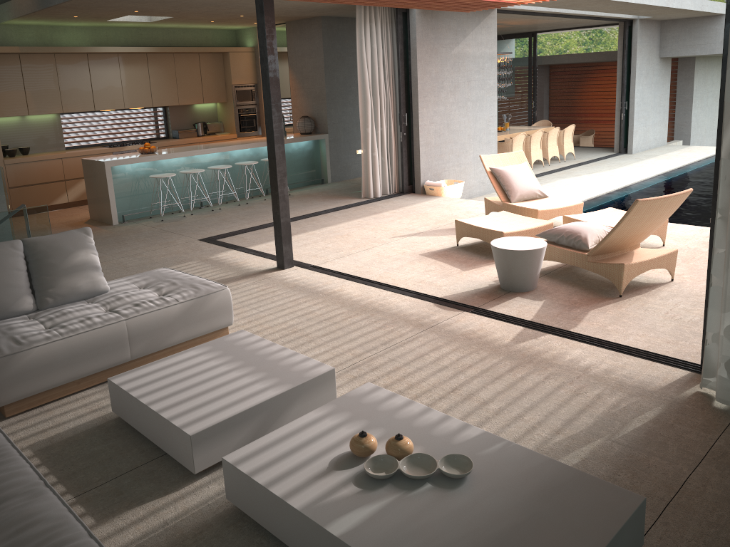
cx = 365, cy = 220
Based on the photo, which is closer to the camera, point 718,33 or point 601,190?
point 601,190

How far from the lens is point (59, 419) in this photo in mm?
3584

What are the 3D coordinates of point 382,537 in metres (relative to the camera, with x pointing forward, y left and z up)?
(2.18, -0.06, -1.10)

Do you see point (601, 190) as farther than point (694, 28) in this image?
No

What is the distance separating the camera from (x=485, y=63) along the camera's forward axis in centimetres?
1097

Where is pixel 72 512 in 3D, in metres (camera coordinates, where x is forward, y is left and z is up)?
(2.17, 1.01, -1.01)

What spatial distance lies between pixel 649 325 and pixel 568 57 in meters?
15.1

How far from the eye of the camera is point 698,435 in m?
3.12

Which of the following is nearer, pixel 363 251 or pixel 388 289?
pixel 388 289

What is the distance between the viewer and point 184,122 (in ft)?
40.4

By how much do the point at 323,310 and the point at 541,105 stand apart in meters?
18.6

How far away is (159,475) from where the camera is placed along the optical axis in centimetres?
302

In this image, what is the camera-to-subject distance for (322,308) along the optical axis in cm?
515

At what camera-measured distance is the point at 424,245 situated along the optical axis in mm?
7018

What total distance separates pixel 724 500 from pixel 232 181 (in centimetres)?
816

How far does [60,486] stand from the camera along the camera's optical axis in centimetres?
297

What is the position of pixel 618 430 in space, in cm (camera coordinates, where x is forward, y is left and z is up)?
(320, -129, -107)

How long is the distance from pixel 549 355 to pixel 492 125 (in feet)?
25.5

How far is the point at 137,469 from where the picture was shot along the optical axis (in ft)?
10.1

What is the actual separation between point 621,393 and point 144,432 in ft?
8.59

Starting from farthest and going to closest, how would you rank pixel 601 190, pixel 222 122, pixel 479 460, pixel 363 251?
pixel 222 122, pixel 601 190, pixel 363 251, pixel 479 460

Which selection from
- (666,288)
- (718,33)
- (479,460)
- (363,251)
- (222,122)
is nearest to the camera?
(479,460)

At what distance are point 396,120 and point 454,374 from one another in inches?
264
